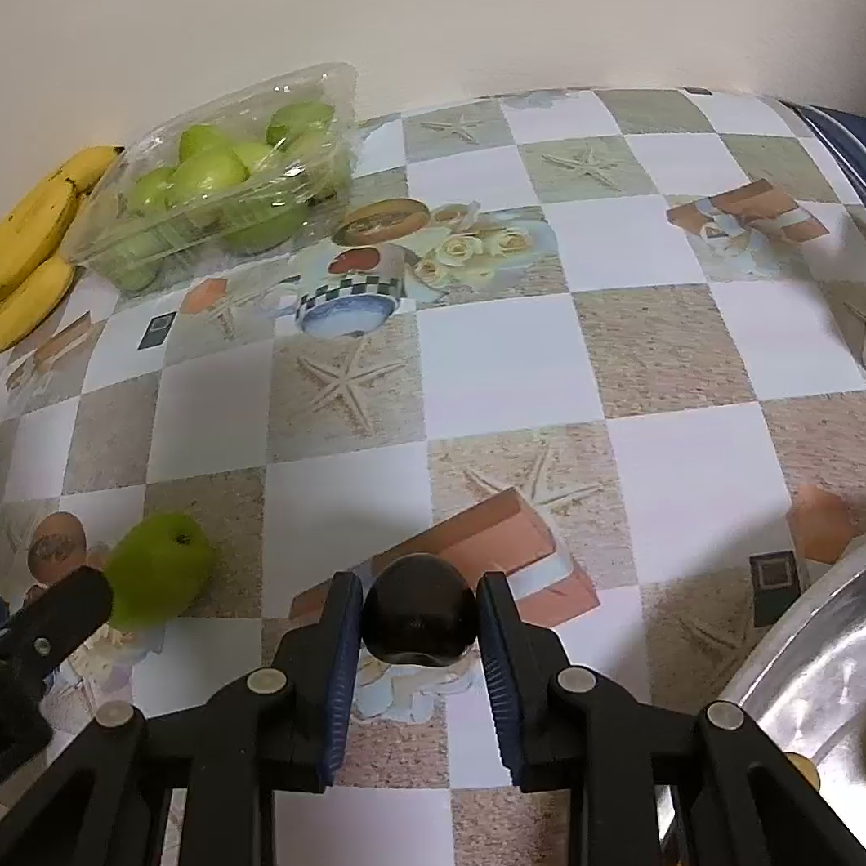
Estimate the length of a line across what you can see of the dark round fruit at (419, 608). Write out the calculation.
Real size: about 2.7 cm
Endpoints: (416, 663), (423, 554)
Size in pixels = sqrt((423 - 416)^2 + (663 - 554)^2) = 109 px
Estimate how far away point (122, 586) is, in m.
0.154
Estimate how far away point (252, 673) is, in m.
0.079
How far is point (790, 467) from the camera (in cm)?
14.8
